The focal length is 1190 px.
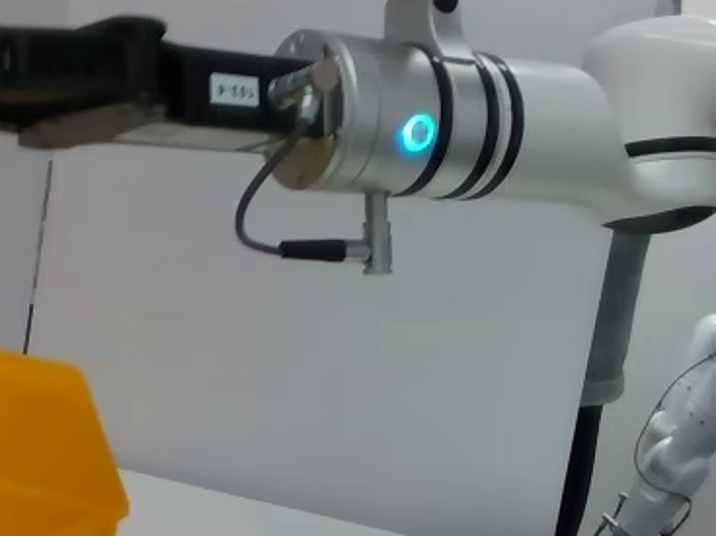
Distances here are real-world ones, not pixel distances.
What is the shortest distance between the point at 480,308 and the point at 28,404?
369mm

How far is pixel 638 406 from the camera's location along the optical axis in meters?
2.44

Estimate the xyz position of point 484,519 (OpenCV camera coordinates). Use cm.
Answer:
(8.8, 17.6, 82.5)

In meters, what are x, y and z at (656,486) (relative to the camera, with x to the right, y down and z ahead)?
(0.472, 0.347, 1.897)

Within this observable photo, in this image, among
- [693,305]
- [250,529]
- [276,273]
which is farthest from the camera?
[693,305]

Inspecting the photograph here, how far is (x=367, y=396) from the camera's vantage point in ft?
2.73

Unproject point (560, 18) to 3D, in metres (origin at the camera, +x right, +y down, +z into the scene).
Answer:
(0.133, -0.164, 0.808)

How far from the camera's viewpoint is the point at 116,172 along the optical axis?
852 mm

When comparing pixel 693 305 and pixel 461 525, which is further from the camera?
pixel 693 305

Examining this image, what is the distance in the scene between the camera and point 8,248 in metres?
0.85

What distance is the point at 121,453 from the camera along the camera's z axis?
2.811 ft

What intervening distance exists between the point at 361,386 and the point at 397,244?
0.338 ft

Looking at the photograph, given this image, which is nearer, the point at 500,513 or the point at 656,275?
the point at 500,513

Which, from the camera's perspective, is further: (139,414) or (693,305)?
(693,305)

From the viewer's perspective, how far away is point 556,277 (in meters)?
0.81

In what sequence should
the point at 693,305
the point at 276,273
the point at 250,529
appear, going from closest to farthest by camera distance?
the point at 250,529 < the point at 276,273 < the point at 693,305

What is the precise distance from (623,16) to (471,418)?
285 millimetres

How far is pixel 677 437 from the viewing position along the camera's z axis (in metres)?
1.87

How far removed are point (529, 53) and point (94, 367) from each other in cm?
37.7

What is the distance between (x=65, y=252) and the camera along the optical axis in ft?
2.82

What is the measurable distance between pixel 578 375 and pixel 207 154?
299 mm

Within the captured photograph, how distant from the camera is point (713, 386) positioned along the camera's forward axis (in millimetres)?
1834

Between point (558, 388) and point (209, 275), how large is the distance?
25.6 cm
